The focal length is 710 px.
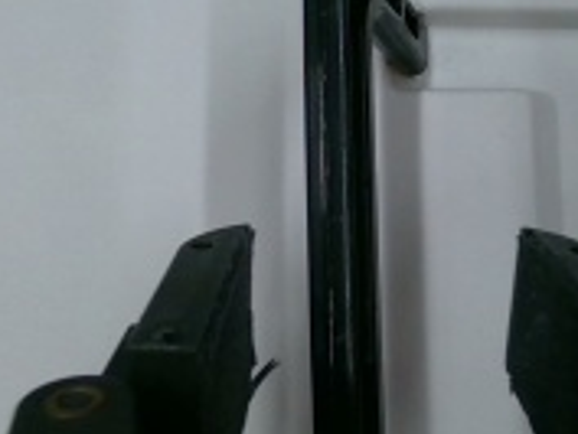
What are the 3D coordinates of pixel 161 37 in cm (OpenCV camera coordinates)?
(-2.2, -3.1, 12.3)

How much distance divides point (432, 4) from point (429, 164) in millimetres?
35

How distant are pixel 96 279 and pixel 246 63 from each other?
4.4 cm

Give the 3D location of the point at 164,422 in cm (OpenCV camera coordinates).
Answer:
(-1.2, 2.0, 7.0)

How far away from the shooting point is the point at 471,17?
0.488 feet

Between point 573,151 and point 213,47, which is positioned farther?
point 573,151

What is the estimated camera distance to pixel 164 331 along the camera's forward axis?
7.2 cm

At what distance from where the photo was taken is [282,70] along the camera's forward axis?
123 millimetres

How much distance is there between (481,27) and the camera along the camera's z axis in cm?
14.9

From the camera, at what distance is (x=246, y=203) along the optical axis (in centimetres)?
11.9

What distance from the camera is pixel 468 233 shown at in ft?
0.443

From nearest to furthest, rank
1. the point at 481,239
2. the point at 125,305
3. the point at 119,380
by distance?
1. the point at 119,380
2. the point at 125,305
3. the point at 481,239

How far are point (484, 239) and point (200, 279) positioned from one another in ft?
0.236

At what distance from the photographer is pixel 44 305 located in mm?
115

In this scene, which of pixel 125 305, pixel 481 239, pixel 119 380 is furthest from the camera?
pixel 481 239

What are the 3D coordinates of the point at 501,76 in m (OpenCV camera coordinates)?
(0.045, -0.030, 0.148)

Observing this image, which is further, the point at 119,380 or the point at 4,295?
the point at 4,295

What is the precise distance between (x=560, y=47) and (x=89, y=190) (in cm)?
10.1

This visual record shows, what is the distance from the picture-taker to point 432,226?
0.134m

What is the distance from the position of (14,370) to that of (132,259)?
25mm

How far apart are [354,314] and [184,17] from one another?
0.066 m

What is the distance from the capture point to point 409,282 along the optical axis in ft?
0.432

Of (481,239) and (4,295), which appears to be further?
(481,239)
